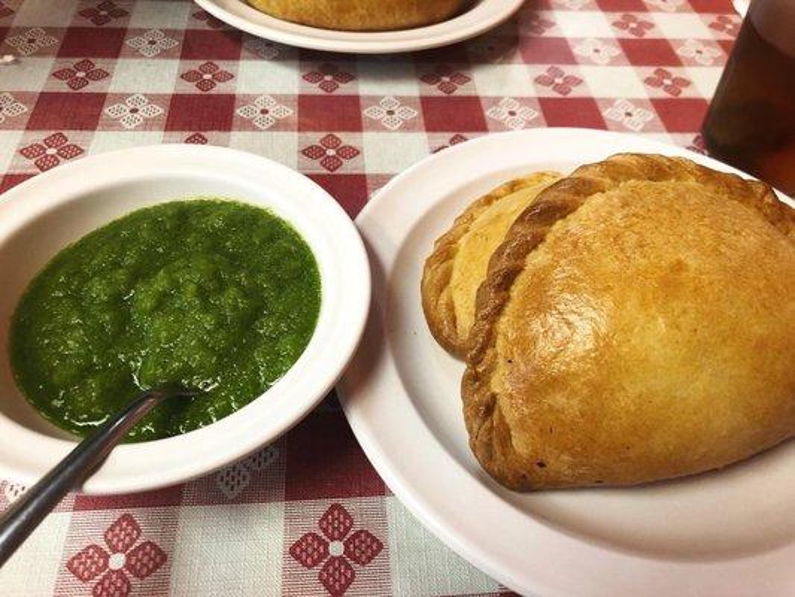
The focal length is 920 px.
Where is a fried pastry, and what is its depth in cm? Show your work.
Position in the image: (472, 258)
Opposite edges: (431, 332), (537, 172)
Apparent size = √((537 − 431)² + (332 − 172)²) = 192 px
Actual size ≈ 7.3 cm
Distance from the camera = focal length × actual size ÷ apparent size = 920 × 7.3 ÷ 192 = 35.0 cm
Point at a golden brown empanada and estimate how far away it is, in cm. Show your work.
Position in the image: (636, 327)
Opposite edges: (484, 464), (779, 202)
Apparent size = √((779 − 484)² + (464 − 202)²) = 395 px
Actual size ≈ 12.9 cm
Distance from the camera = focal length × actual size ÷ apparent size = 920 × 12.9 ÷ 395 = 30.0 cm
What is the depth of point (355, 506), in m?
0.321
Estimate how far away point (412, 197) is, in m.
0.389
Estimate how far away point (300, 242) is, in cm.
35.4
